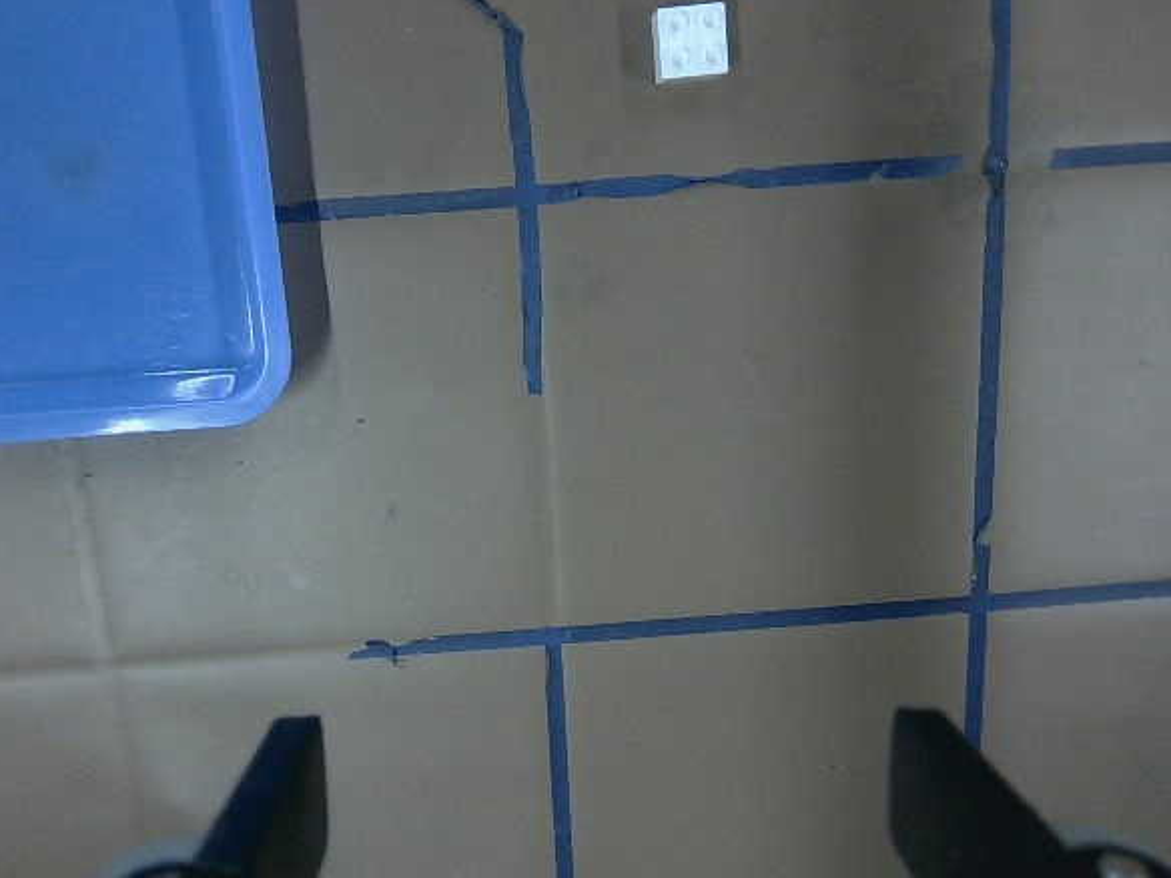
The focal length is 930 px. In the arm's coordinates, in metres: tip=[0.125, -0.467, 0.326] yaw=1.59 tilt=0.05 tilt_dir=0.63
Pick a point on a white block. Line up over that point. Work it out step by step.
White block: pixel (692, 45)
Spot straight below the gripper: (540, 412)
Gap right in the picture ≈ 0.073 m
Gap up in the picture ≈ 0.177 m
Picture right, in the arm's axes = (cos(yaw), sin(yaw)) = (cos(1.59), sin(1.59)) = (-0.019, 1.000)
Picture up, in the arm's axes = (-sin(yaw), cos(yaw)) = (-1.000, -0.019)
Move = gap right × picture right + gap up × picture up = 0.073 × (-0.019, 1.000) + 0.177 × (-1.000, -0.019) = (-0.178, 0.070) m
Target = tip + move = (0.125, -0.467) + (-0.178, 0.070) = (-0.053, -0.397) m
Length of the move = √((-0.178)² + 0.070²) = 0.191 m
Lined up to begin with (within 0.02 m)? 0.191 ≥ 0.02, so no
